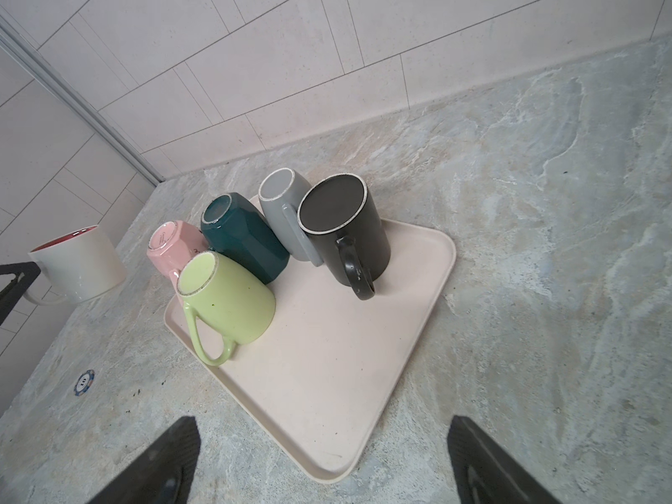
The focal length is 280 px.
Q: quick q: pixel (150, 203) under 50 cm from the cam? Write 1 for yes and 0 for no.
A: 0
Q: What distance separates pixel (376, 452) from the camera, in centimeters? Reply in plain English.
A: Estimated at 24.2 cm.
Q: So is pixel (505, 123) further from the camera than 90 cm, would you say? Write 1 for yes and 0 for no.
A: 0
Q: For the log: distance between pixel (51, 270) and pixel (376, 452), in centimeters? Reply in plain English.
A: Estimated: 44.1 cm.
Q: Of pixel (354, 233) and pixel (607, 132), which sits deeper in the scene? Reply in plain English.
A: Pixel (607, 132) is the farther one.
